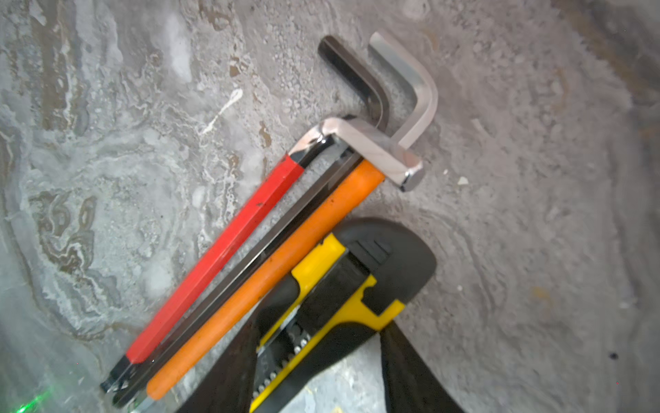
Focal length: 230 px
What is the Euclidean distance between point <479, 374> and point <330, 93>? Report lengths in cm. 13.0 cm
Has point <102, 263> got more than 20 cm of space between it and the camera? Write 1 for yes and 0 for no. 0
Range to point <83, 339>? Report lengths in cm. 13.6 cm
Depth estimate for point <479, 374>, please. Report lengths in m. 0.097 m
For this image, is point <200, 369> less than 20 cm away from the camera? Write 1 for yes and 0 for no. 1
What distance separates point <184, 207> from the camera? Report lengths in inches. 4.7 in
